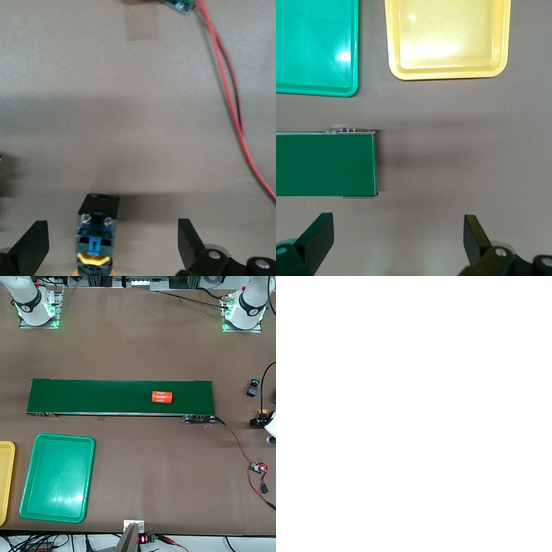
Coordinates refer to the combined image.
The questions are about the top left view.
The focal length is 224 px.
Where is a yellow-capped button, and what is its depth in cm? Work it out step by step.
Location: (96, 227)
Endpoints: (76, 234), (114, 236)
Size in pixels = sqrt((114 - 76)^2 + (236 - 234)^2) = 38 px
Actual size ≈ 2.9 cm
Distance from the camera = focal length * actual size / size in pixels = 224 * 2.9 / 38 = 17.1 cm
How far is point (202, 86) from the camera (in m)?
0.169
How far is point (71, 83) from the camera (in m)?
0.171
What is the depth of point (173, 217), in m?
0.195
